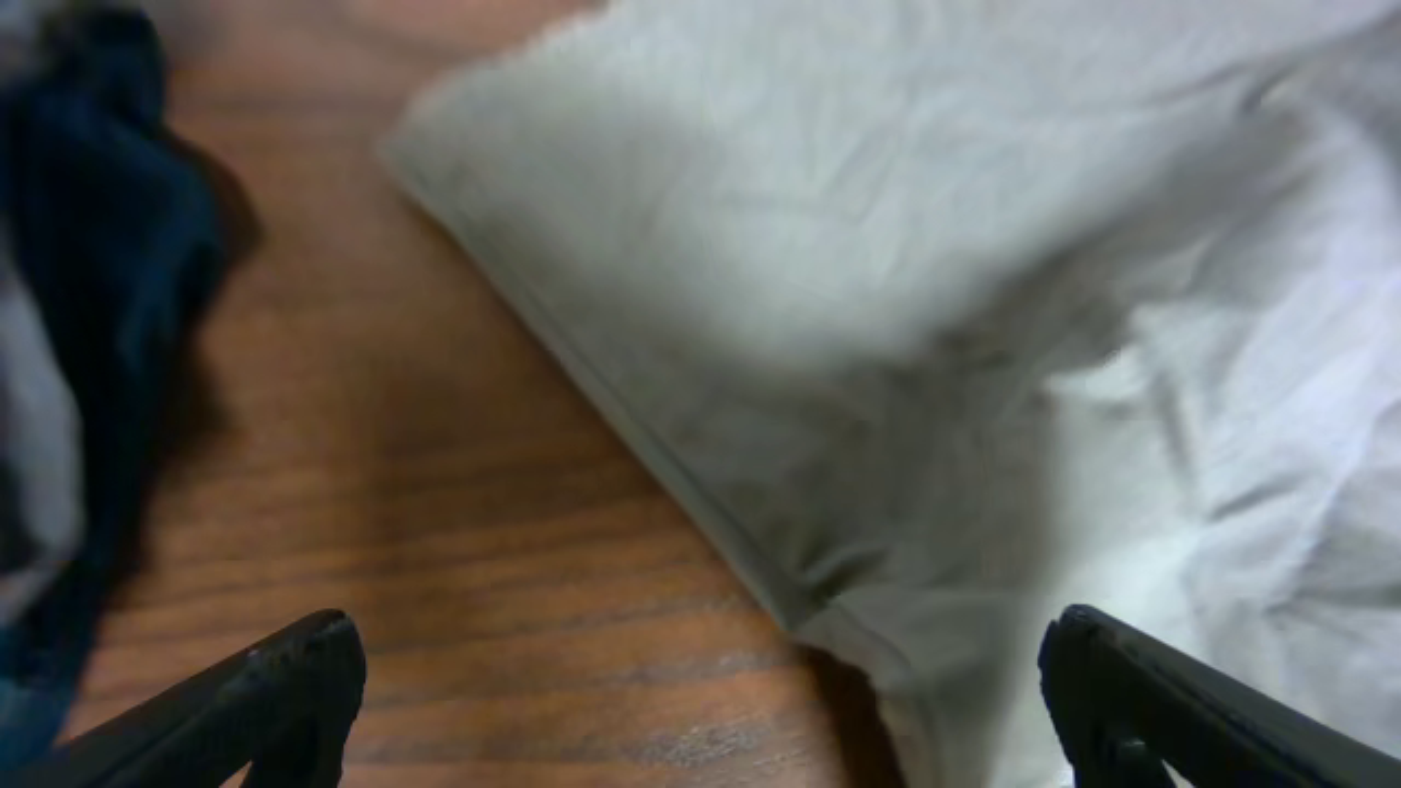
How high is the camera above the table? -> 19.6 centimeters
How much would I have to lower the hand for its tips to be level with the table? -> 9.6 centimeters
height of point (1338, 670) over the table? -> 0.0 centimeters
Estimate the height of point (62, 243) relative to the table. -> 3.5 centimeters
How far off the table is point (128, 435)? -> 1.8 centimeters
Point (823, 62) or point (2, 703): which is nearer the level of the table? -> point (823, 62)
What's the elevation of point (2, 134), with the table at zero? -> 4.0 centimeters
